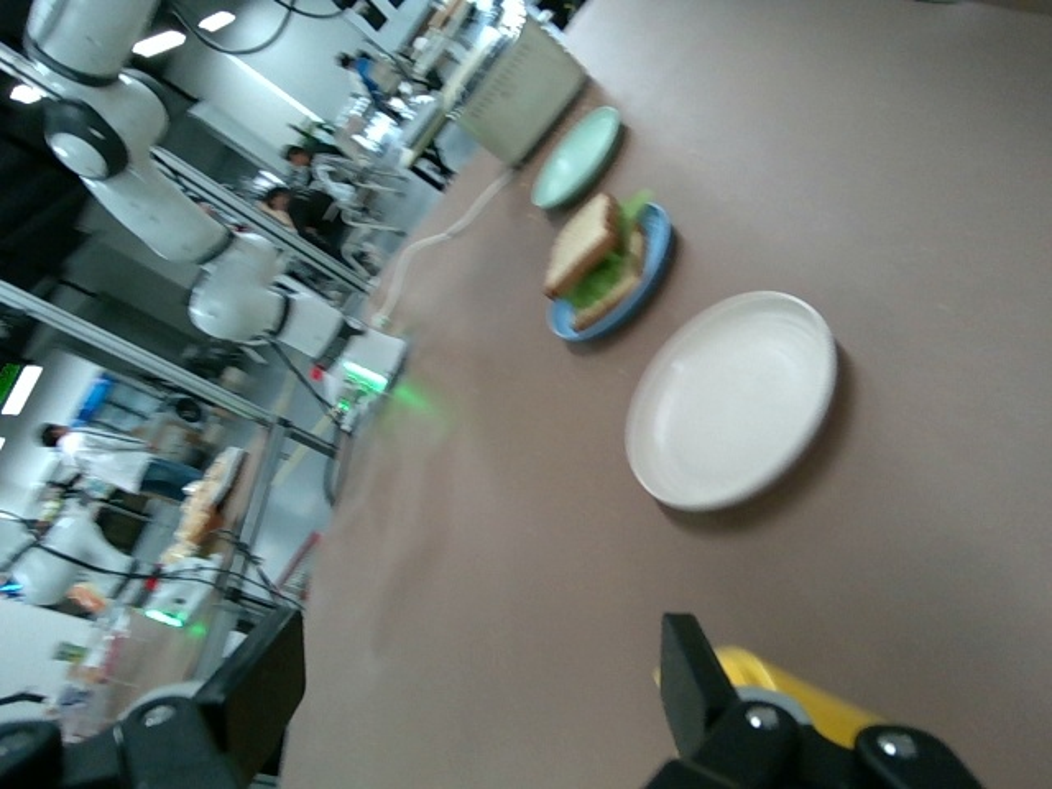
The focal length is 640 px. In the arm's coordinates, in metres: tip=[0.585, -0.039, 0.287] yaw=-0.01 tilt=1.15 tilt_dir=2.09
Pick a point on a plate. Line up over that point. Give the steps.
Plate: at (732, 398)
Where the gripper would land: below the image
Error right in the image ≈ -0.043 m
Error up in the image ≈ 0.309 m
Image right, in the arm's axes = (cos(yaw), sin(yaw)) = (cos(-0.01), sin(-0.01)) = (1.000, -0.010)
Image up, in the arm's axes = (-sin(yaw), cos(yaw)) = (0.010, 1.000)
Move = error right × image right + error up × image up = -0.043 × (1.000, -0.010) + 0.309 × (0.010, 1.000) = (-0.040, 0.309) m
Goal = tip + move = (0.585, -0.039) + (-0.040, 0.309) = (0.545, 0.270) m
Distance to move = √((-0.040)² + 0.309²) = 0.312 m
Lined up before moving (within 0.02 m)? 0.312 ≥ 0.02, so no
